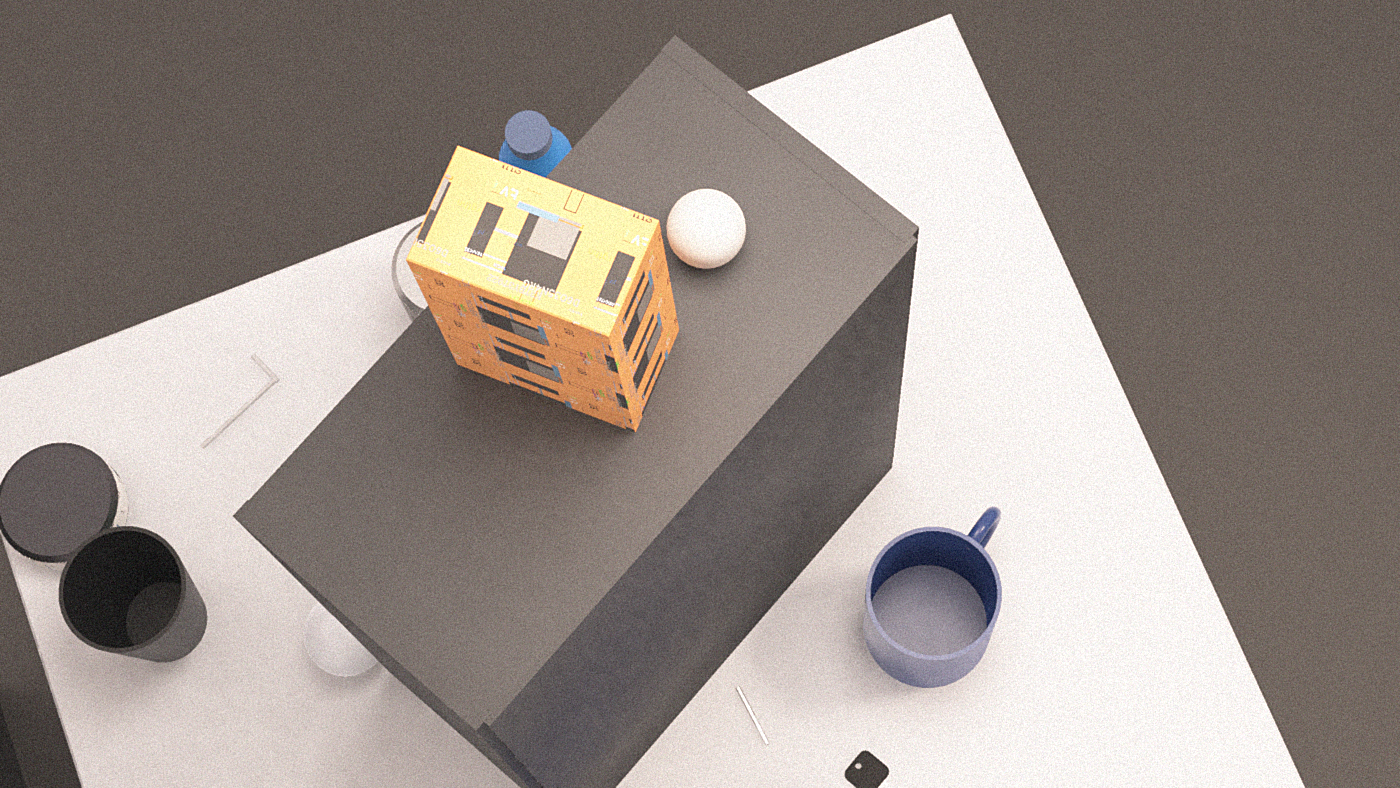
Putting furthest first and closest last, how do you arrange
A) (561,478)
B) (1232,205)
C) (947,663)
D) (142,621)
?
(1232,205), (142,621), (947,663), (561,478)

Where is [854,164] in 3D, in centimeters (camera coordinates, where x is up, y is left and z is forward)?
(16.4, -11.1, 181.7)

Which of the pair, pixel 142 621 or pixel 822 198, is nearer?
pixel 822 198

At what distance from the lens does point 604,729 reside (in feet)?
4.962

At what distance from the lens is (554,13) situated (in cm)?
275.0

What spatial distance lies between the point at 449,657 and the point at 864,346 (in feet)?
0.951

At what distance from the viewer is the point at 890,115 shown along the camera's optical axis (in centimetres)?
182.6

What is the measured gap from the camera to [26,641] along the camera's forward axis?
8.500 ft

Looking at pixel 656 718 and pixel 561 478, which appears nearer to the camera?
pixel 561 478

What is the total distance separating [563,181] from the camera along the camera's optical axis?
130.8cm

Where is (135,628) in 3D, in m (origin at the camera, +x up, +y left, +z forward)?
(-0.161, 0.388, 1.746)

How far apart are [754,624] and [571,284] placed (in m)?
0.646

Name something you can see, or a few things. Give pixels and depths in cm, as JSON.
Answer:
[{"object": "mug", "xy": [933, 603], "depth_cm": 172.5}, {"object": "cup", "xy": [132, 596], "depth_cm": 174.8}]

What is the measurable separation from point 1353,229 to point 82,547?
1492mm

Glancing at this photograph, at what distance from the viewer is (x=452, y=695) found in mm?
1239

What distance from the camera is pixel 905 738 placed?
1706mm

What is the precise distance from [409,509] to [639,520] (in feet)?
0.378

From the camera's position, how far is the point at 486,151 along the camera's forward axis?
8.895 ft
